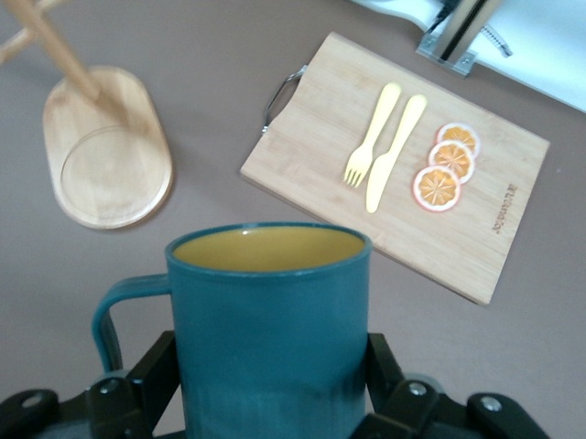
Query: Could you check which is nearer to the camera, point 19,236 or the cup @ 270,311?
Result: cup @ 270,311
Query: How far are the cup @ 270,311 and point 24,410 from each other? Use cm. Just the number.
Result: 7.1
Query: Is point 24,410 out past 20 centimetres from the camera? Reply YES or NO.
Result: NO.
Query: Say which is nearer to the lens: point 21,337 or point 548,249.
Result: point 21,337
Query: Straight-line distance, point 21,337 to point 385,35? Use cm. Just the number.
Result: 59.2
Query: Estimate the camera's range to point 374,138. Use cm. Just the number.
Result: 43.6
